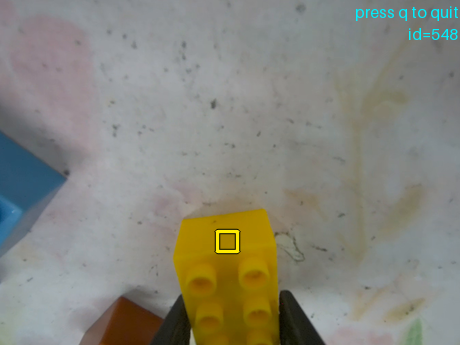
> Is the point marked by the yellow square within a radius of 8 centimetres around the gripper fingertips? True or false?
true
